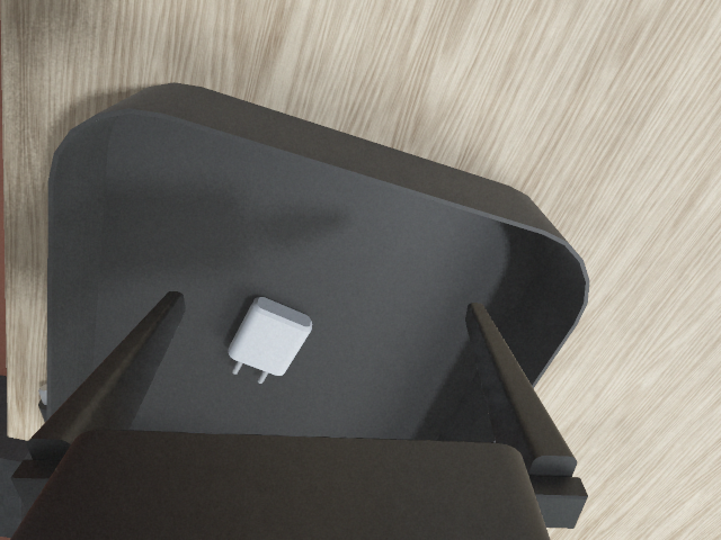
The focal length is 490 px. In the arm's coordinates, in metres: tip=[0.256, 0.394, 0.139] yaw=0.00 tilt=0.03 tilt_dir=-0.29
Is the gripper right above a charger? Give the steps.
Charger: at (269, 338)
Where the gripper would land: (332, 198)
Offset right in the picture ≈ -0.039 m
Offset up in the picture ≈ -0.090 m
Picture right, in the arm's axes = (cos(yaw), sin(yaw)) = (cos(0.00), sin(0.00)) = (1.000, 0.000)
Picture up, in the arm's axes = (-sin(yaw), cos(yaw)) = (0.000, 1.000)
Move = offset right × picture right + offset up × picture up = -0.039 × (1.000, 0.000) + (-0.090) × (0.000, 1.000) = (-0.039, -0.090) m
Goal = tip + move = (0.256, 0.394) + (-0.039, -0.090) = (0.217, 0.304) m
Distance to move = √((-0.039)² + (-0.090)²) = 0.098 m
Lined up (within 0.02 m)? 0.098 ≥ 0.02, so no
